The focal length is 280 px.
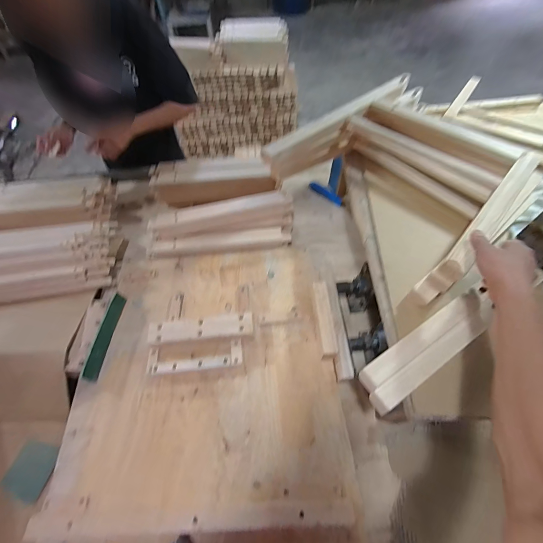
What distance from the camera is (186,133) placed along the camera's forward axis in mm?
2081

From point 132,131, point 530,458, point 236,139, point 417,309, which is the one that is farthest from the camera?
point 236,139

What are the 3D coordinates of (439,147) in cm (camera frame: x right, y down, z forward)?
(42.4, -31.2, 70.3)

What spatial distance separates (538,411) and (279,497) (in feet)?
1.486

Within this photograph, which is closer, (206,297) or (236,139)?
(206,297)

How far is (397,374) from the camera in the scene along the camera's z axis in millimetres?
448

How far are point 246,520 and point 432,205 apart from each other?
75.7cm

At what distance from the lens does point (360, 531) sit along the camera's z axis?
50.7 cm

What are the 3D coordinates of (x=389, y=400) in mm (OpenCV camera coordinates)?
(181, 198, 428)

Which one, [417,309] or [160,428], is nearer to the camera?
[417,309]

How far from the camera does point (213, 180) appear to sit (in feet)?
2.984

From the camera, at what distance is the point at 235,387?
25.22 inches

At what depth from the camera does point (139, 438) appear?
1.942 feet

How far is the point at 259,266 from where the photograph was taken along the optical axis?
2.662ft

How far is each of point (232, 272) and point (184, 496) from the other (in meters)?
0.511

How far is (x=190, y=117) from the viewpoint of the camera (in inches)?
77.92

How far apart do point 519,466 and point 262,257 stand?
66.1 cm

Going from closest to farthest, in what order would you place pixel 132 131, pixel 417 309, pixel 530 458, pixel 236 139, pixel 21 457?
1. pixel 530 458
2. pixel 417 309
3. pixel 21 457
4. pixel 132 131
5. pixel 236 139

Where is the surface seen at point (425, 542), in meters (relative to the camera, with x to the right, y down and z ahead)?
(0.285, 0.502, 0.515)

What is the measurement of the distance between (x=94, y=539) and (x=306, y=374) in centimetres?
49.5

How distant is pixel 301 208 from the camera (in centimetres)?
96.8

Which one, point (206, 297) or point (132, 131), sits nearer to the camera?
point (206, 297)

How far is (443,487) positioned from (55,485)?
0.771 m
